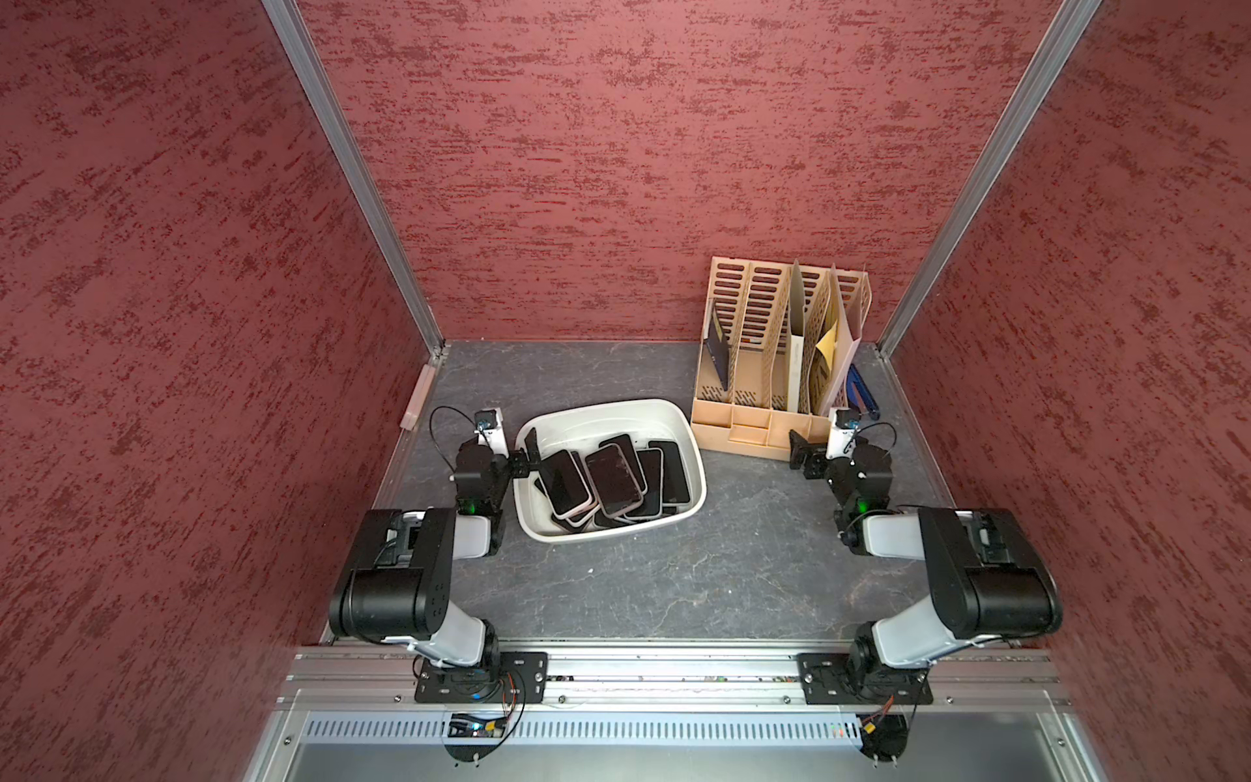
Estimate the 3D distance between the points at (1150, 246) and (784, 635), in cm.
76.6
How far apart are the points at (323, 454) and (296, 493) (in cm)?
8.0
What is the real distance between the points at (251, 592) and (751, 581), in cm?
78.4
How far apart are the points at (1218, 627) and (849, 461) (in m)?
0.430
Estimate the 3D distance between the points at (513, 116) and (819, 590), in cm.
100.8
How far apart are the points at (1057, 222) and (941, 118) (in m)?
0.266
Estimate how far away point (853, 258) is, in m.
1.067
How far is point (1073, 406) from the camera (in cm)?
73.3
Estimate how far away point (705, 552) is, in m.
0.892
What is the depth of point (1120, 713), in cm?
66.5
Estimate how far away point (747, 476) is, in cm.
99.2
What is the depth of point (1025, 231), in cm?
83.5
